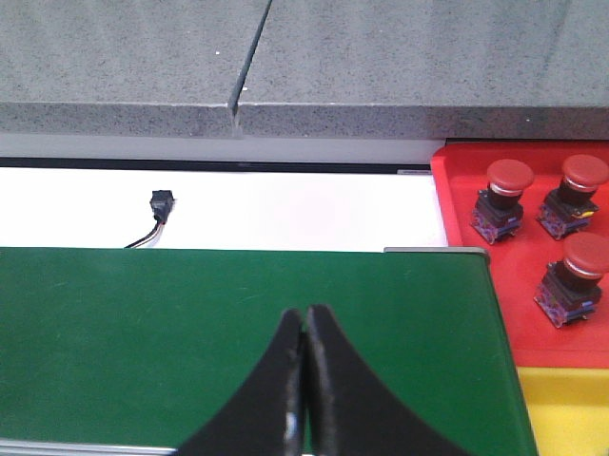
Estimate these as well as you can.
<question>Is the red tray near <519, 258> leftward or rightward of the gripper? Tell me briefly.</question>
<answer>Right.</answer>
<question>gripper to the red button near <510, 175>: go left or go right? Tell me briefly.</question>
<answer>Right, judging by the image.</answer>
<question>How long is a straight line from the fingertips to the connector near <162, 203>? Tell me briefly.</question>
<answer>The connector near <162, 203> is 401 millimeters away.</answer>
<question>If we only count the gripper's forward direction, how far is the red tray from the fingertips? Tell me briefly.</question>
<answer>Approximately 294 millimeters.</answer>
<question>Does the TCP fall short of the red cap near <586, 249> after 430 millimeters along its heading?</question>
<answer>No</answer>
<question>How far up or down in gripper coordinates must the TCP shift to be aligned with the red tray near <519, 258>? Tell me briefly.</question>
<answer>Go 116 millimeters down.</answer>
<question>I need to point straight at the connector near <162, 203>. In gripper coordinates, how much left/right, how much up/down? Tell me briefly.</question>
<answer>You'd move 150 millimeters to the left and 87 millimeters down.</answer>
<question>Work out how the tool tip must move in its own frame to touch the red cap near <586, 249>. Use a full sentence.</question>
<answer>It's 201 millimeters to the right, 71 millimeters down and 216 millimeters forward.</answer>
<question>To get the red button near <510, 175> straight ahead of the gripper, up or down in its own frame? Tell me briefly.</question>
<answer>Shift down.</answer>
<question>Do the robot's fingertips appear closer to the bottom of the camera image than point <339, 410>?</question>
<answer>No.</answer>
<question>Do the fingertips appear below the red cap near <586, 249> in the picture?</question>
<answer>Yes.</answer>
